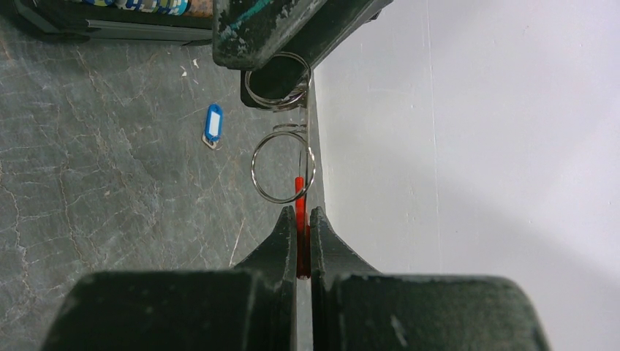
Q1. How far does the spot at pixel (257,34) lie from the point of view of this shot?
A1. 8.6 cm, roughly.

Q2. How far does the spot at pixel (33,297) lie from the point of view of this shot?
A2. 22.1 cm, roughly.

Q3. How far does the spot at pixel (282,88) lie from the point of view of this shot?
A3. 11.5 cm, roughly.

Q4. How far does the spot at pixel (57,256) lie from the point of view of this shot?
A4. 23.5 cm, roughly.

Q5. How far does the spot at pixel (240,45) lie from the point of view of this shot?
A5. 8.6 cm, roughly.

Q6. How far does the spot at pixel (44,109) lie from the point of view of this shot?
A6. 23.2 cm, roughly.

